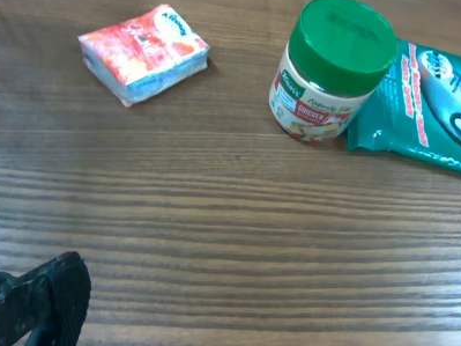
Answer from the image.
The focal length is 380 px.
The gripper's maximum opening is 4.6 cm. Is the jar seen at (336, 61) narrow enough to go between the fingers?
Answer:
no
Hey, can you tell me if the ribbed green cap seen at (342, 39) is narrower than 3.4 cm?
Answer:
no
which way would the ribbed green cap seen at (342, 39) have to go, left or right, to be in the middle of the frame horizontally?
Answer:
left
